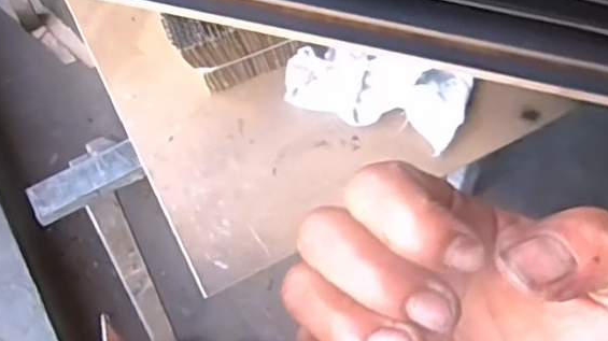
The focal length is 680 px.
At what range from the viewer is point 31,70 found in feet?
4.37

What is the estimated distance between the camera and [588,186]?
1467 mm

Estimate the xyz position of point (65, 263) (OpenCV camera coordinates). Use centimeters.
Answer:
(-44.5, 17.0, 123.8)

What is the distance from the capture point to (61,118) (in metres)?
1.33

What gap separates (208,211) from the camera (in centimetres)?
74.2

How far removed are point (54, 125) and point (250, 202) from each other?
2.410ft

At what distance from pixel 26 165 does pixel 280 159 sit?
2.405 feet

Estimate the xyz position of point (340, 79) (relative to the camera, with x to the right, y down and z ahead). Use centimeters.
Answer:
(3.7, -10.3, 76.1)

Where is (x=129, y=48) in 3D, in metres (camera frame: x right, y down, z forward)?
(-0.206, -0.143, 0.769)

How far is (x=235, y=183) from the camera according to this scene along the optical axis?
755 mm

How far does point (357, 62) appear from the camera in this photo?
2.477 ft

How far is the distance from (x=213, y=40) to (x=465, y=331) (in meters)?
0.45

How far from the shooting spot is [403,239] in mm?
201

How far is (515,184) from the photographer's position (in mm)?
1466

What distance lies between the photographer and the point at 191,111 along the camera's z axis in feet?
2.51
